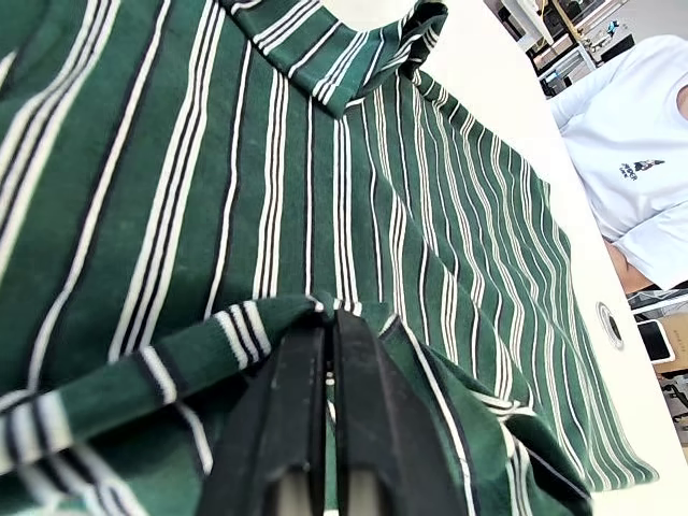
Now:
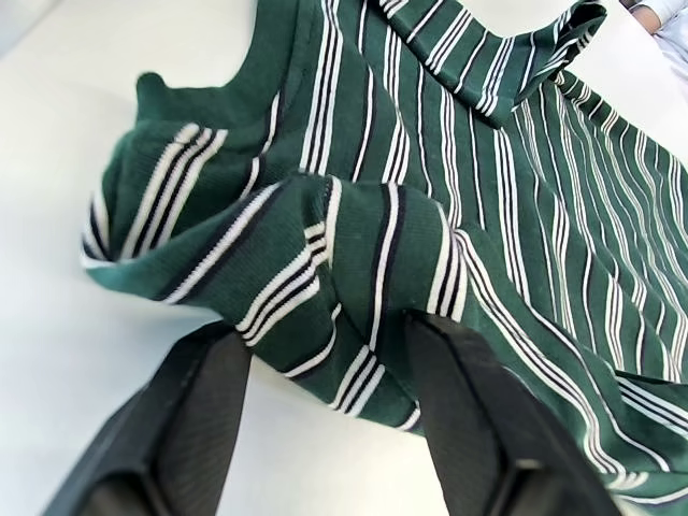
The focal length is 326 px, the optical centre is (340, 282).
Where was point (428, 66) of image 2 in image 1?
[256, 44]
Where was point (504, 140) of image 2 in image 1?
[344, 132]
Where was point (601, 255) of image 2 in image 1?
[442, 250]
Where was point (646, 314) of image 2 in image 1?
[485, 305]
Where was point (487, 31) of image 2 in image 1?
[340, 22]
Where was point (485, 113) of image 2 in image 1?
[322, 101]
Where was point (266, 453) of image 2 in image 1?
out of view
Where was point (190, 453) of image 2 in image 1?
on the gripper
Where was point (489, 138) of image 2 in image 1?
[329, 128]
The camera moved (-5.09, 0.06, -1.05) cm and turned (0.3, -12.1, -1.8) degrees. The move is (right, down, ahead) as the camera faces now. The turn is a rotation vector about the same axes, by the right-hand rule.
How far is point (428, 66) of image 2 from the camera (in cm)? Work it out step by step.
In image 1: (256, 44)
Lens distortion: small
With the camera's turn undone = (256, 44) rotated by (-0.3, 12.1, 1.8) degrees = (334, 52)
Parallax in x = 334 - 428 = -94 px
Pixels from centre = 334 - 340 = -6 px
Depth = (focal length * move right - pixels from centre * move ahead) / parallax = (326 * (-5.09) - (-6) * (-1.05)) / (-94) = (-1659.34 - 6.3) / (-94) = -1665.64 / (-94) = 17.7 cm
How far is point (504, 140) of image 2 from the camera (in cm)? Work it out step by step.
In image 1: (344, 132)
Lens distortion: small
With the camera's turn undone = (344, 132) rotated by (-0.3, 12.1, 1.8) degrees = (419, 131)
Parallax in x = 419 - 504 = -85 px
Pixels from centre = 419 - 340 = 79 px
Depth = (focal length * move right - pixels from centre * move ahead) / parallax = (326 * (-5.09) - 79 * (-1.05)) / (-85) = (-1659.34 - (-82.95)) / (-85) = -1576.39 / (-85) = 18.5 cm
